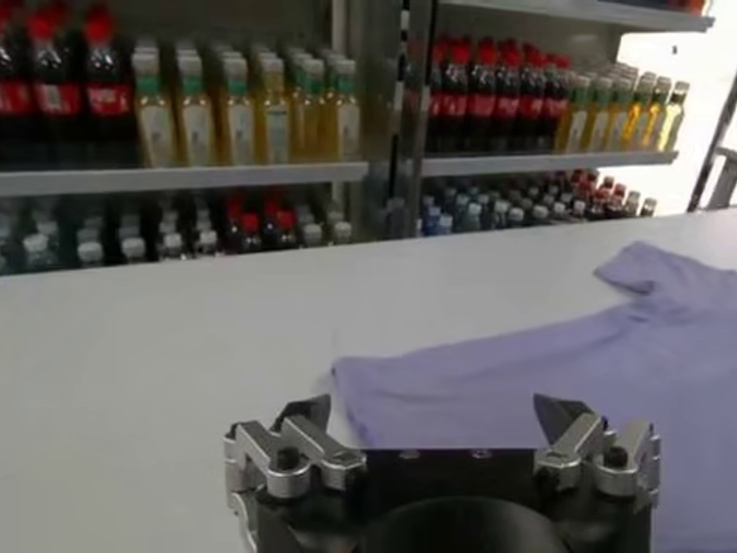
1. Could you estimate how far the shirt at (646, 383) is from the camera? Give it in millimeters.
375
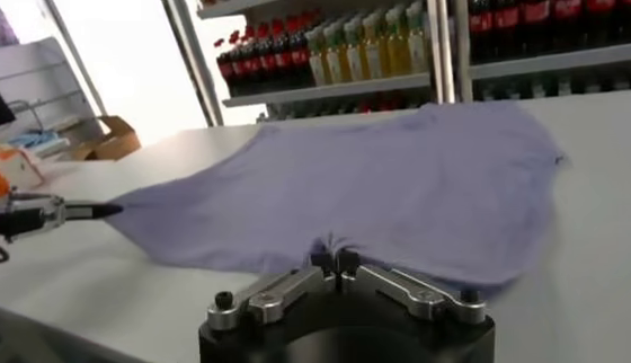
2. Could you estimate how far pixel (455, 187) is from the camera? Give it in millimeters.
444
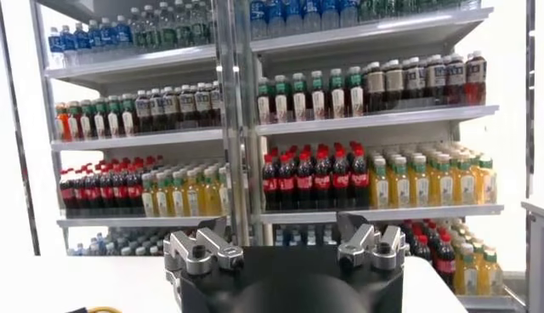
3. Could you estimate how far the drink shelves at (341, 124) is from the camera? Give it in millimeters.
1062
